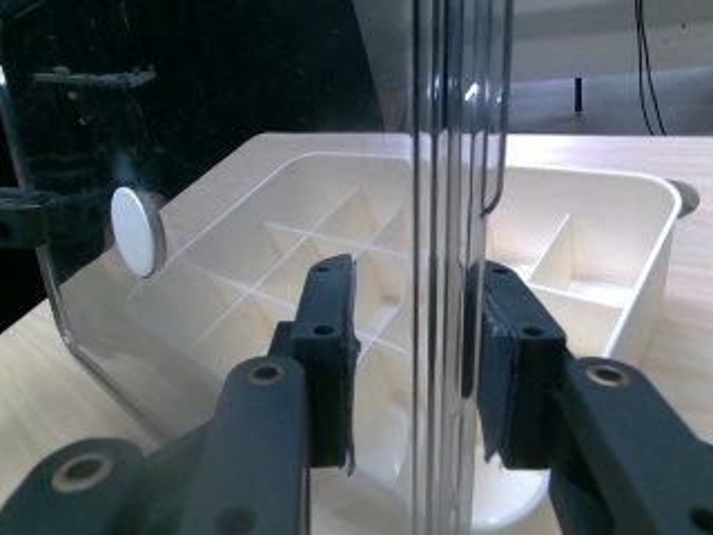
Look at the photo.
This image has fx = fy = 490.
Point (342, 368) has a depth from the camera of 2.9 inches.
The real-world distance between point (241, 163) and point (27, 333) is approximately 18.8 inches.
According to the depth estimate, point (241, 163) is 6.4 inches from the camera.
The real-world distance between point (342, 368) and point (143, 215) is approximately 6.9 inches.
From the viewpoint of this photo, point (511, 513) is 5.7 inches away.
